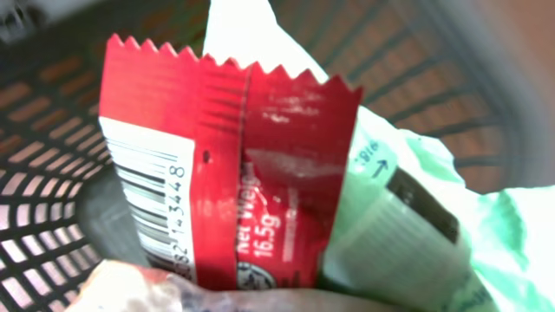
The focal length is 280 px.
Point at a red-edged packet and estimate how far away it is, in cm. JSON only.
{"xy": [228, 134], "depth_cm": 6.4}
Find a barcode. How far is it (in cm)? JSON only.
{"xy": [151, 152], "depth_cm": 6.7}
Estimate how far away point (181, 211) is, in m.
0.070
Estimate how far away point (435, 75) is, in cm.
24.7
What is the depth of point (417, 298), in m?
0.064
